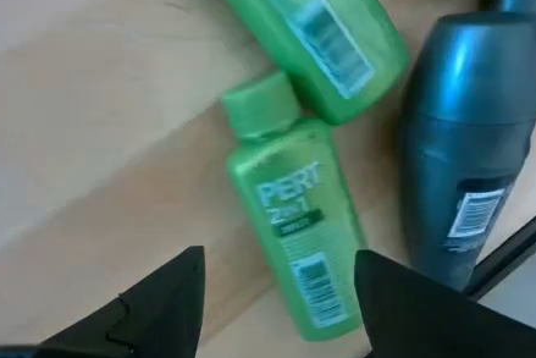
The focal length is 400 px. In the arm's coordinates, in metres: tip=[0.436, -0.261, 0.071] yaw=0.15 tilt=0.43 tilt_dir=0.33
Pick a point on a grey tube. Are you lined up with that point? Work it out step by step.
Grey tube: at (468, 132)
Going straight down, the gripper lands at: (220, 215)
Offset right in the picture ≈ 0.073 m
Offset up in the picture ≈ 0.033 m
Picture right, in the arm's axes = (cos(yaw), sin(yaw)) = (cos(0.15), sin(0.15)) = (0.989, 0.149)
Picture up, in the arm's axes = (-sin(yaw), cos(yaw)) = (-0.149, 0.989)
Move = offset right * picture right + offset up * picture up = 0.073 * (0.989, 0.149) + 0.033 * (-0.149, 0.989) = (0.067, 0.044) m
Goal = tip + move = (0.436, -0.261) + (0.067, 0.044) = (0.503, -0.217) m
Distance to move = sqrt(0.067^2 + 0.044^2) = 0.080 m
Lined up (within 0.02 m)? 0.080 >= 0.02, so no
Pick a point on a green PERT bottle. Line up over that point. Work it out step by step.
Green PERT bottle: at (291, 233)
Going straight down, the gripper lands at: (220, 215)
Offset right in the picture ≈ 0.015 m
Offset up in the picture ≈ 0.000 m
Picture right, in the arm's axes = (cos(yaw), sin(yaw)) = (cos(0.15), sin(0.15)) = (0.989, 0.149)
Picture up, in the arm's axes = (-sin(yaw), cos(yaw)) = (-0.149, 0.989)
Move = offset right * picture right + offset up * picture up = 0.015 * (0.989, 0.149) + 0.000 * (-0.149, 0.989) = (0.015, 0.002) m
Goal = tip + move = (0.436, -0.261) + (0.015, 0.002) = (0.451, -0.259) m
Distance to move = sqrt(0.015^2 + 0.002^2) = 0.015 m
Lined up before the move (within 0.02 m)? 0.015 < 0.02, so yes
